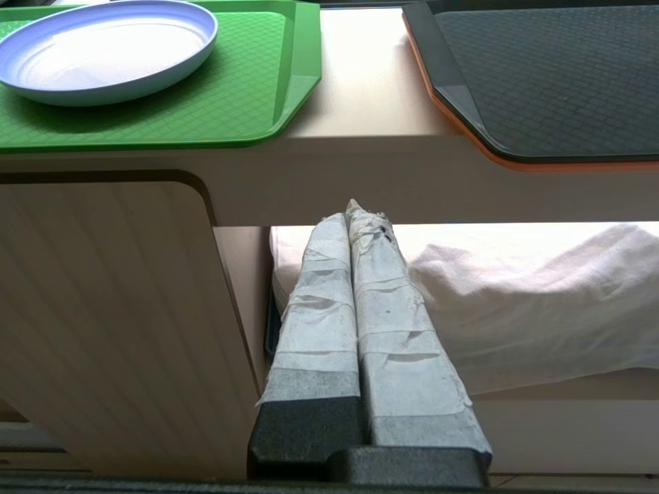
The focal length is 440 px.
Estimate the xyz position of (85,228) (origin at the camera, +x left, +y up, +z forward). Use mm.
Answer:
(219, 17, 388)

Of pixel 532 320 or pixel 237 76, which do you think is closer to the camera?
pixel 237 76

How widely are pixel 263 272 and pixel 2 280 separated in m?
0.339

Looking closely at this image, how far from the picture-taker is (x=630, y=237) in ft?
1.973

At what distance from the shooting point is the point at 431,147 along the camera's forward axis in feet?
1.070

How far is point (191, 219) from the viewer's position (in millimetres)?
380

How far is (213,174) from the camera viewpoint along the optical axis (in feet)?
1.156

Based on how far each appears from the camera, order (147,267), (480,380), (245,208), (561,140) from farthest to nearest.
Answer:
(480,380) > (147,267) > (245,208) > (561,140)

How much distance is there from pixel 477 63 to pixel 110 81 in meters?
0.316

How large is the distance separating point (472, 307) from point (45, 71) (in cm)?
56.4

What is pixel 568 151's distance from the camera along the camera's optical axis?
29.1 centimetres

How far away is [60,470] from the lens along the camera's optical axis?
0.948 metres

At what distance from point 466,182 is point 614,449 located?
2.579ft

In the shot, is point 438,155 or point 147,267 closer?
point 438,155

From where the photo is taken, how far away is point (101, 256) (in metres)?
0.418

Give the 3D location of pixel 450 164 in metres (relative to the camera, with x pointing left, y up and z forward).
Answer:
(-0.092, 0.062, 0.338)

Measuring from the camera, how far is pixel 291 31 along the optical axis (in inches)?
16.47

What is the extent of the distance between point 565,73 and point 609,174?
3.62 inches

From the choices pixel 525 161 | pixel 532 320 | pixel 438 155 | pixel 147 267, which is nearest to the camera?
pixel 525 161

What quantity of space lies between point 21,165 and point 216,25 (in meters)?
0.202

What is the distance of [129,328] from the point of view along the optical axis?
51.6 centimetres

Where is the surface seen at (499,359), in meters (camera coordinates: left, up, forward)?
(-0.266, -0.176, 0.699)

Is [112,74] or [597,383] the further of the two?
[597,383]
